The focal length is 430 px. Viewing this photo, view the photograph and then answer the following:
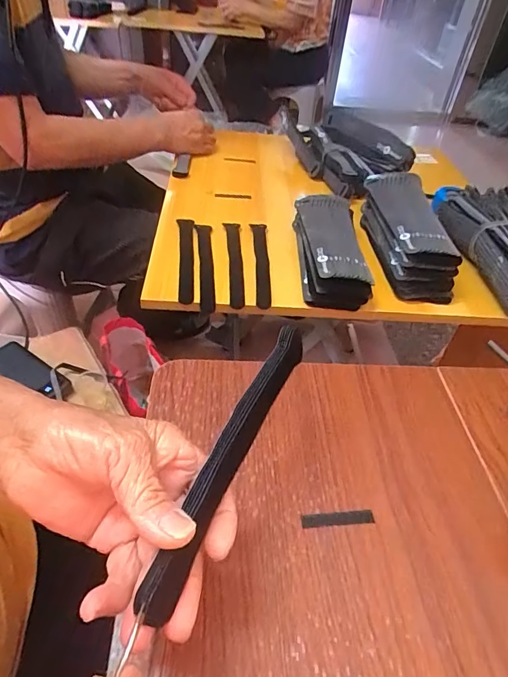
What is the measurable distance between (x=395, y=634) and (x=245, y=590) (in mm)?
98

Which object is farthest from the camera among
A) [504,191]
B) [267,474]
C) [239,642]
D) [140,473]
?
[504,191]

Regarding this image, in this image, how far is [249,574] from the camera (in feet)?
0.94

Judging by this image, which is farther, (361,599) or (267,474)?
(267,474)

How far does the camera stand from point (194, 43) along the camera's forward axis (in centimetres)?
235.1

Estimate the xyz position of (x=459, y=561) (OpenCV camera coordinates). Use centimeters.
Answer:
(14.6, 15.9, 30.7)

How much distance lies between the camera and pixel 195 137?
0.82 m

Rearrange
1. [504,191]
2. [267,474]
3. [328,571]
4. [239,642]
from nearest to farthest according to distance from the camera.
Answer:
[239,642] < [328,571] < [267,474] < [504,191]

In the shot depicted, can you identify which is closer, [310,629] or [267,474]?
[310,629]

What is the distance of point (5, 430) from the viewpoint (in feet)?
0.75

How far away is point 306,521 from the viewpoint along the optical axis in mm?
317

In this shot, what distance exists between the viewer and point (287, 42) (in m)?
2.17

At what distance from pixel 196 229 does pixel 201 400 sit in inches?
13.68

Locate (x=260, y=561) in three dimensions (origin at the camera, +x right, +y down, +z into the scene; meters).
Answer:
(0.004, 0.152, 0.293)

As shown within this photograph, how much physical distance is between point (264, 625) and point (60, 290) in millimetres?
729

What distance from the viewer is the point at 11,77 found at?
1.914 ft

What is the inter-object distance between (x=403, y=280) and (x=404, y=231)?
0.226 ft

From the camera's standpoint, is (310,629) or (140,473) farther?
(310,629)

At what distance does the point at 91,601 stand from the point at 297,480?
0.18 meters

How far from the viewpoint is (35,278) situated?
80.4 cm

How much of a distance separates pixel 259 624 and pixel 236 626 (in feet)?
0.05

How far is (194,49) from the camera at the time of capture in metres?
2.34

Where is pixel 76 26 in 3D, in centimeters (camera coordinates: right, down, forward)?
(-76.7, -134.6, 186.1)
